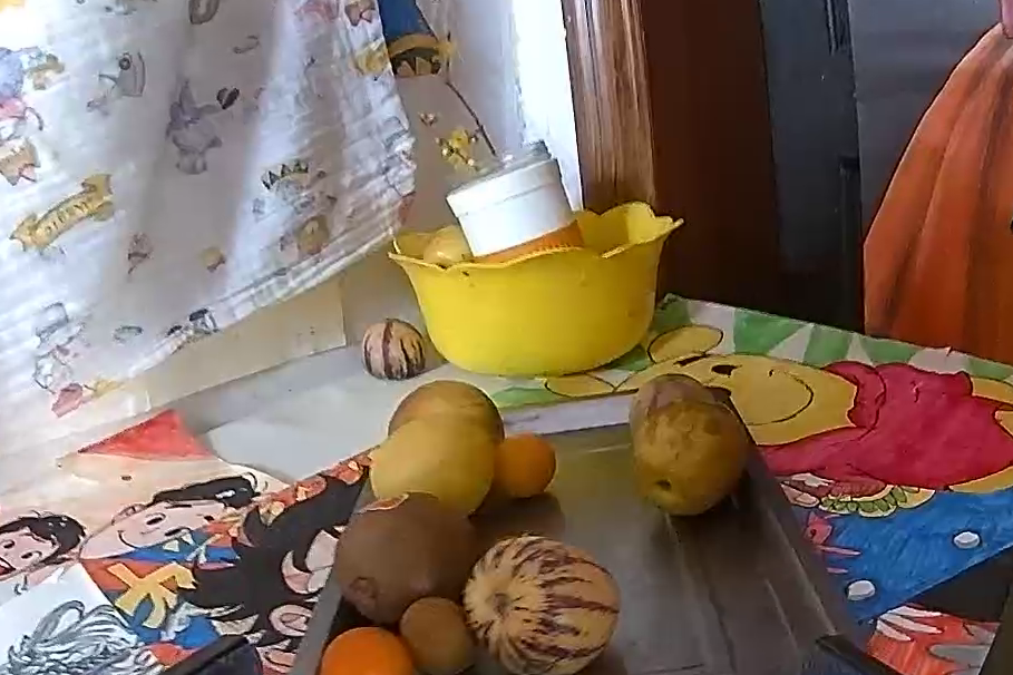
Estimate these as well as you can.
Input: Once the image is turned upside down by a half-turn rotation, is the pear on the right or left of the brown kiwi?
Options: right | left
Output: left
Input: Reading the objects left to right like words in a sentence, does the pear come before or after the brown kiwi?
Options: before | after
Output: after
